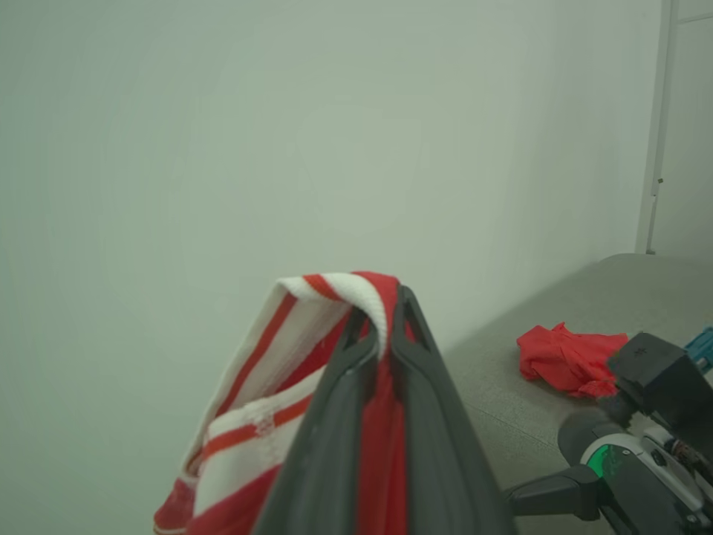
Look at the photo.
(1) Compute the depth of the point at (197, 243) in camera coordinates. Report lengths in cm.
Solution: Approx. 46.2cm
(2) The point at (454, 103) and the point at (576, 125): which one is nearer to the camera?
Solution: The point at (454, 103)
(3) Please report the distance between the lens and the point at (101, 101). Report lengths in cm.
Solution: Approx. 37.5cm
